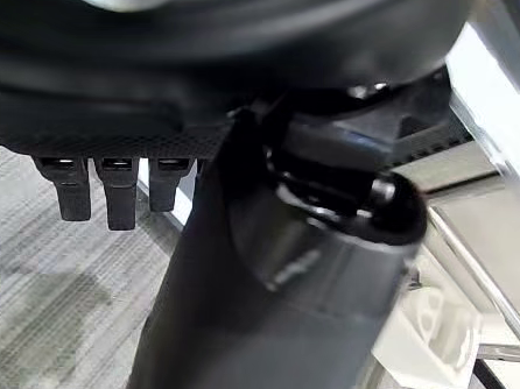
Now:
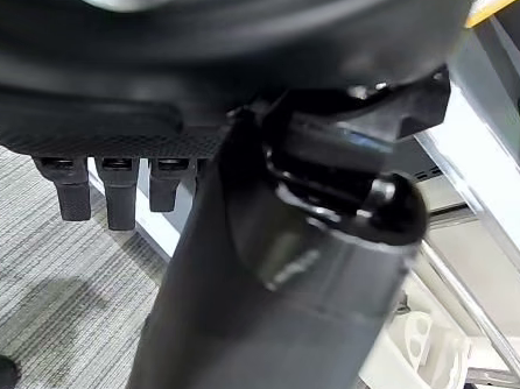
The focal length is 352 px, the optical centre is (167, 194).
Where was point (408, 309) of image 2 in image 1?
[420, 285]
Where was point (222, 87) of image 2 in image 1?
on the gripper
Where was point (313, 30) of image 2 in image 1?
on the gripper
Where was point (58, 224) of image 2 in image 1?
hidden
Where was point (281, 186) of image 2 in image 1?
on the gripper
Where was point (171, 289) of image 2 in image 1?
on the gripper
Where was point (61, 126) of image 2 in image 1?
on the gripper
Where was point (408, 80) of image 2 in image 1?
on the gripper
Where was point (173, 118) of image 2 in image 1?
on the gripper
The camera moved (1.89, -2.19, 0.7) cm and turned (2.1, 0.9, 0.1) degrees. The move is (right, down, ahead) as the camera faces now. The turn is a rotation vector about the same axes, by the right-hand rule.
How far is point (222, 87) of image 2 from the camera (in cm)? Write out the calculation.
Match in image 1: it moves with the camera, so can't triangulate
Estimated depth ≈ 5.9 cm
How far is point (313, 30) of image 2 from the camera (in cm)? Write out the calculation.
Match in image 1: it moves with the camera, so can't triangulate
Estimated depth ≈ 5.1 cm
